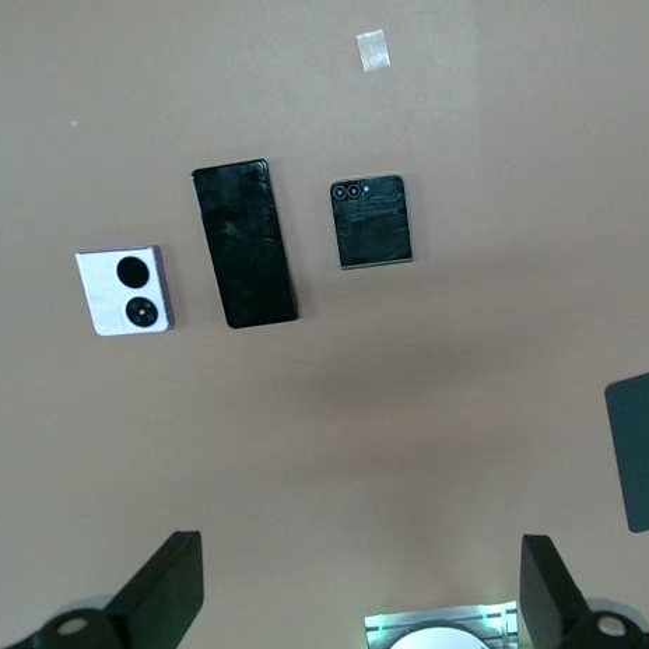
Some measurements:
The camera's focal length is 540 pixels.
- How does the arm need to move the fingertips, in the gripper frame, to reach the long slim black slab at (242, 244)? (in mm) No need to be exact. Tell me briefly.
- Go 141 mm to the left, 125 mm up and 373 mm forward.
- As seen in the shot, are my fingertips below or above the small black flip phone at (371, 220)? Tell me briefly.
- The fingertips appear below the small black flip phone at (371, 220) in the shot.
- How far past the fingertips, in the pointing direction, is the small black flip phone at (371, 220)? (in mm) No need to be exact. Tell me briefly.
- 374 mm in the pointing direction.
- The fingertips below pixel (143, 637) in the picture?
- No.
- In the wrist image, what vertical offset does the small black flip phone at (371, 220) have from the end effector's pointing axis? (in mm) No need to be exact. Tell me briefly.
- Shift 147 mm up to line up.
